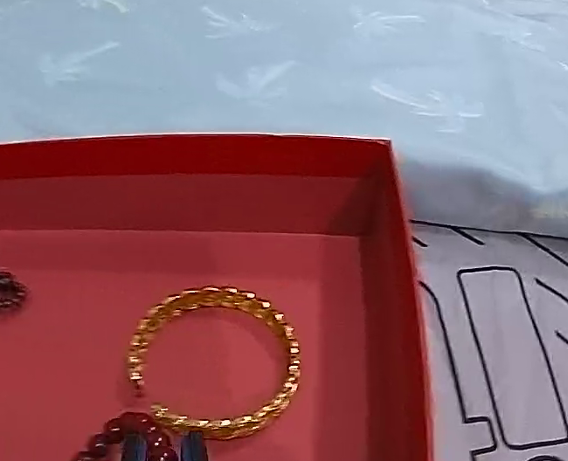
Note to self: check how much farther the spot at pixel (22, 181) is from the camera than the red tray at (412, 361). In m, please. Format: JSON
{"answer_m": 0.069}
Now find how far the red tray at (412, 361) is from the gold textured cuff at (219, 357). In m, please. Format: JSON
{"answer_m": 0.072}
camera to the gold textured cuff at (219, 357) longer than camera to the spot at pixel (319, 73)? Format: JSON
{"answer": false}
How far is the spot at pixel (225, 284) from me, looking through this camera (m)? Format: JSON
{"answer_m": 0.204}
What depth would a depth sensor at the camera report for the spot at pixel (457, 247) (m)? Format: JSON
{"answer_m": 0.219}
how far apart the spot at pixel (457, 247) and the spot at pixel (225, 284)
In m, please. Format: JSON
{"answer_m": 0.098}
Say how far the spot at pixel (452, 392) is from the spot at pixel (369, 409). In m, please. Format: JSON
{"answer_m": 0.031}
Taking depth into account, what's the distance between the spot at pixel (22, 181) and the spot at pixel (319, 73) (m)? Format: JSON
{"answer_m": 0.144}
